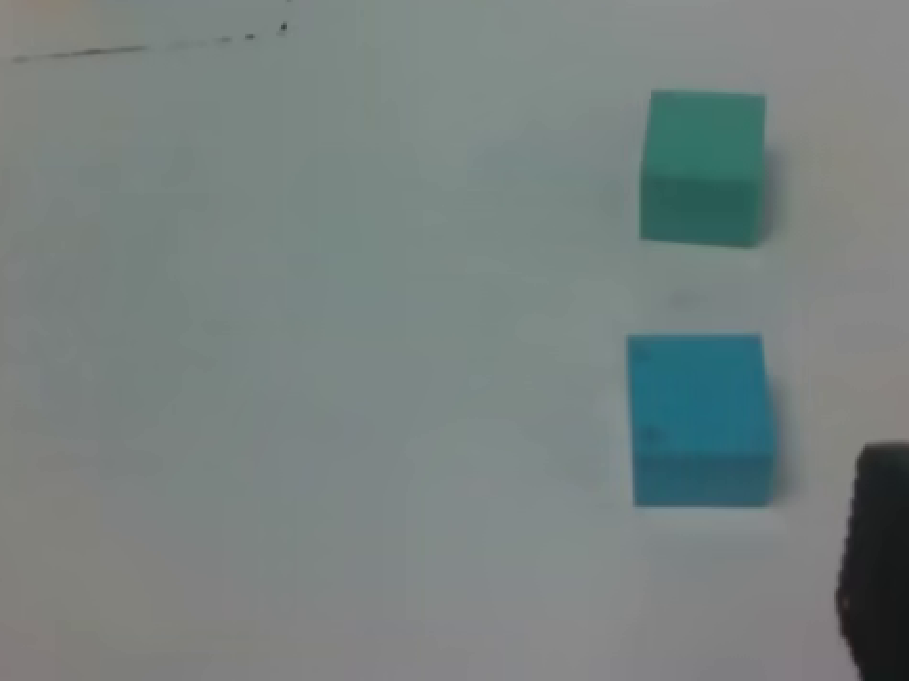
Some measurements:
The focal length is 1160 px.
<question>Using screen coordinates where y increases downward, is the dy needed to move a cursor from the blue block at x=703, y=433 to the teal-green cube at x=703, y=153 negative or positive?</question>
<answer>negative</answer>
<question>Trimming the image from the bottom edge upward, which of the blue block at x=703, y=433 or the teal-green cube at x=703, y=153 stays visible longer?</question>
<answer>the teal-green cube</answer>
